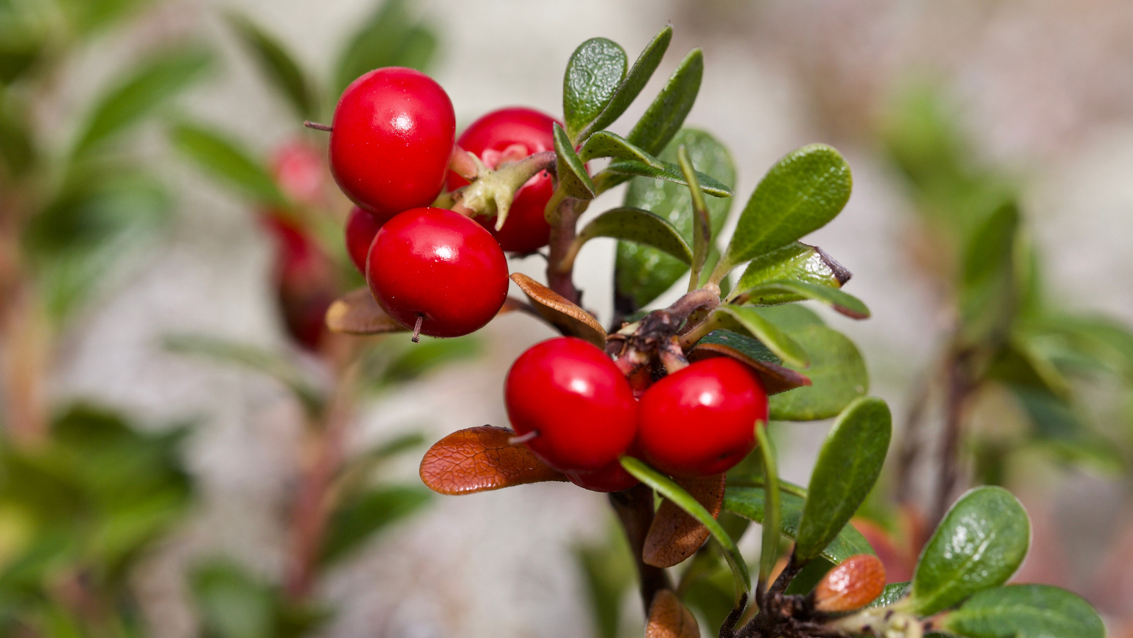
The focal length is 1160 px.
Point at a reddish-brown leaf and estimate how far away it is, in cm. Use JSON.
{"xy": [481, 462], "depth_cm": 7.1}
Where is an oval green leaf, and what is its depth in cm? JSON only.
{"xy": [843, 474], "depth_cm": 6.6}
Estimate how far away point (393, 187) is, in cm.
6.7
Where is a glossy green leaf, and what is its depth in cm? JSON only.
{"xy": [678, 209], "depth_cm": 8.5}
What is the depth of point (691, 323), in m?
0.070
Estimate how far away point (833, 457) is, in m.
0.066
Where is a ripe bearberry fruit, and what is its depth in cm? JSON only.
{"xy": [392, 139], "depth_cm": 6.6}
